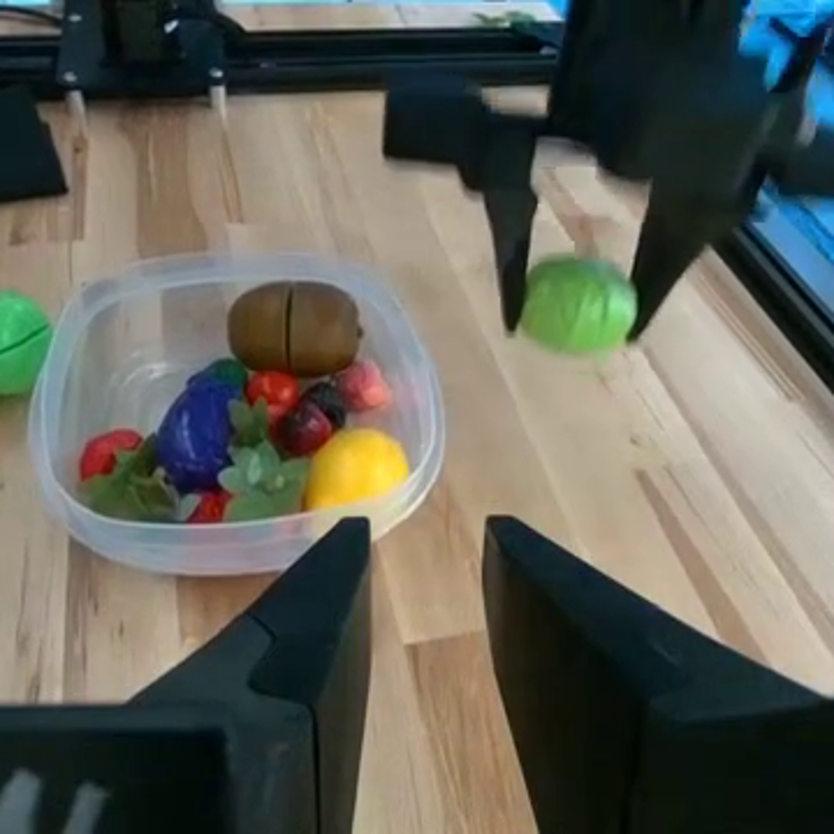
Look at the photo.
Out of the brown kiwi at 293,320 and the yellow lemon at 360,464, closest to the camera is the yellow lemon.
